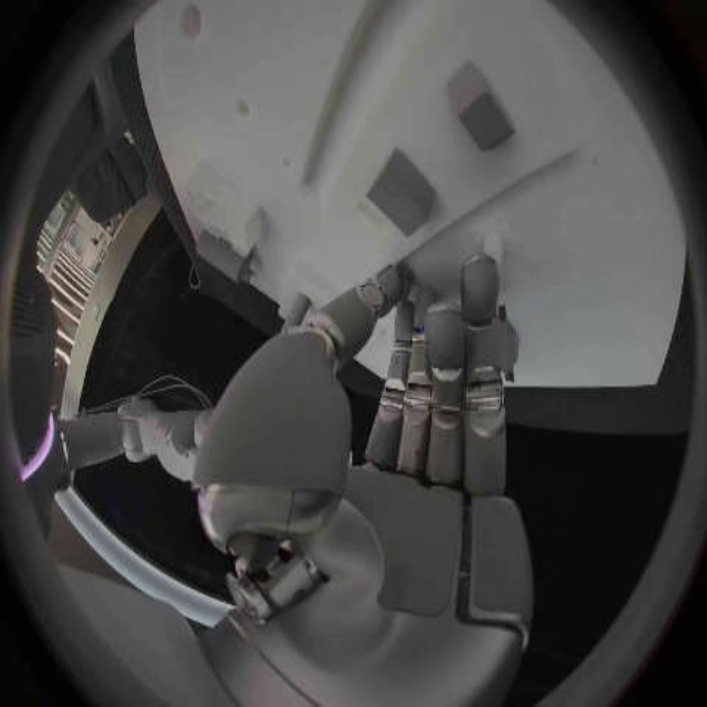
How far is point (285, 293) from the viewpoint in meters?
0.22

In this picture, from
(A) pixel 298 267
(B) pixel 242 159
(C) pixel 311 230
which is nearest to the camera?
(B) pixel 242 159

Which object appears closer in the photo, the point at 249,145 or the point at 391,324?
the point at 249,145

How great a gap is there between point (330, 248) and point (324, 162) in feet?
0.17

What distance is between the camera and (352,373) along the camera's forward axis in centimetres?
48.5

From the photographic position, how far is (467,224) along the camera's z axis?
75 millimetres

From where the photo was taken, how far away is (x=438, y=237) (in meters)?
0.09

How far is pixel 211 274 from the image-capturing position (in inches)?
14.26

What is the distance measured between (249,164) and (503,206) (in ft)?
0.44

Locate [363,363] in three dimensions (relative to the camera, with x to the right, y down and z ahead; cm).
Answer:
(1.2, 1.6, 35.2)

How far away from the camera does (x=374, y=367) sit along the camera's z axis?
34.4 cm

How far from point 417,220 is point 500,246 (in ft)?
0.14

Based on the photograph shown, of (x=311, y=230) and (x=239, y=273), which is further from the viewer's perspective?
(x=239, y=273)

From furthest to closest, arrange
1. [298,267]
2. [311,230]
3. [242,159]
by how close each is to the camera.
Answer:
[298,267]
[311,230]
[242,159]

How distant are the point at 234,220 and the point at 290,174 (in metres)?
0.08

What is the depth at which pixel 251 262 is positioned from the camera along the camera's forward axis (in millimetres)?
213

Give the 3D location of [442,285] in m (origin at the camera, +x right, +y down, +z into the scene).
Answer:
(0.053, -0.033, 0.113)

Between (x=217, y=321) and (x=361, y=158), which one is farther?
(x=217, y=321)

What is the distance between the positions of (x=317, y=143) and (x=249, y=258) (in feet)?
0.53

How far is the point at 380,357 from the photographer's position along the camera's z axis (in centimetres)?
28.4

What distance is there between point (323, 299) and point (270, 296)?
140 millimetres

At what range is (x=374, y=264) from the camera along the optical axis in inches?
4.76

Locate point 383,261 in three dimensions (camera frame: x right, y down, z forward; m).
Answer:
(0.017, -0.043, 0.115)
